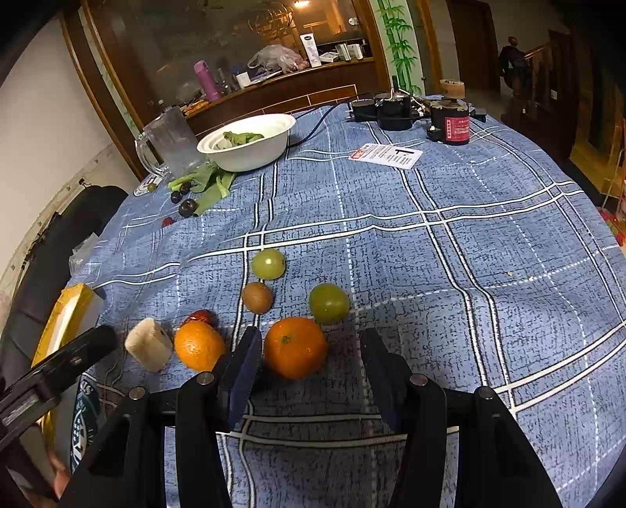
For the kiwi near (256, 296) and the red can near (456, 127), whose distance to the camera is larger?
the red can
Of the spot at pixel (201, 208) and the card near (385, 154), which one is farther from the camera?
the spot at pixel (201, 208)
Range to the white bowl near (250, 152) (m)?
0.284 meters
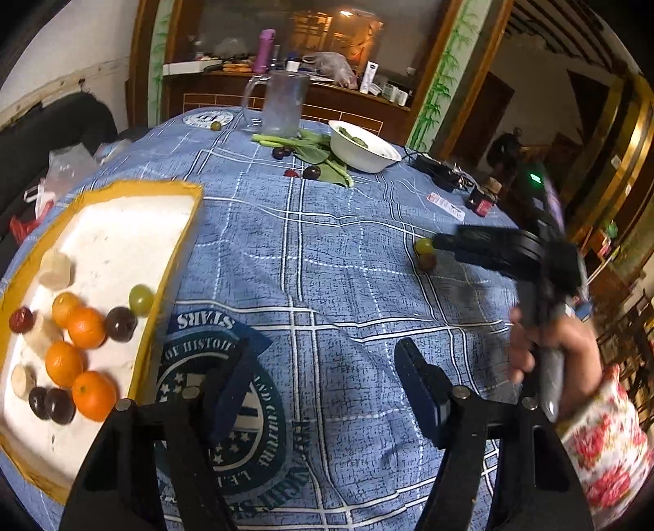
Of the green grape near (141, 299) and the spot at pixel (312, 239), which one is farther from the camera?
the spot at pixel (312, 239)
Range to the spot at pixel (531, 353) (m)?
0.145 meters
